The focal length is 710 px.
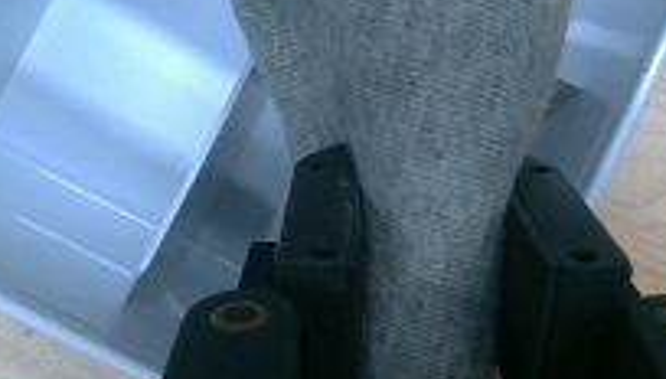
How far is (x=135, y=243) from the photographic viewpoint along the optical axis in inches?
6.97

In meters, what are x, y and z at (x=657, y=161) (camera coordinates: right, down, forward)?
(0.091, -0.008, 0.194)

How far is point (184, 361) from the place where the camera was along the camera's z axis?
0.209 ft

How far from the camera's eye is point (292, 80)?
3.78 inches

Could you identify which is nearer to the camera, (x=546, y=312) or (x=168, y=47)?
(x=546, y=312)

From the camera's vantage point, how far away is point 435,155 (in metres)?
0.084

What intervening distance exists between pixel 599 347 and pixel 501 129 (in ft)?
0.090

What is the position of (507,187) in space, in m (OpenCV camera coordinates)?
(0.022, 0.000, 0.088)

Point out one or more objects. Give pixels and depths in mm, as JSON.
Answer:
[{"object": "grey rolled sock", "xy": [409, 99], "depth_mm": 83}]

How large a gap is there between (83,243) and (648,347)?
5.07 inches

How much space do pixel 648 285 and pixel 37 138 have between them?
16.9 cm

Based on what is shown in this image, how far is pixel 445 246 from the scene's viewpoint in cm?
8.6

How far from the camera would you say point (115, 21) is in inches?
7.33

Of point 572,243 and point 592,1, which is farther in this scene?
point 592,1

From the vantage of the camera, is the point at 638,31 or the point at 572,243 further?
the point at 638,31

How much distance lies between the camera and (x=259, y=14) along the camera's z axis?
95 millimetres

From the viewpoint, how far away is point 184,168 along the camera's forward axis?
18.7cm

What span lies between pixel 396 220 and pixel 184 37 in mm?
118
